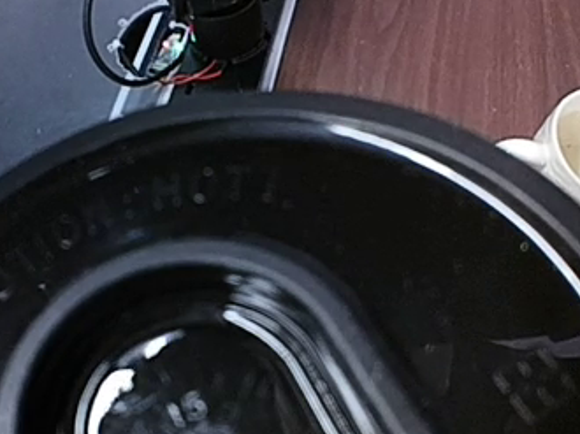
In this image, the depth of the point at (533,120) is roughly 46 centimeters.
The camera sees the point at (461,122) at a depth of 46 centimeters.
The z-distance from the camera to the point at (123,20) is 52 centimeters.
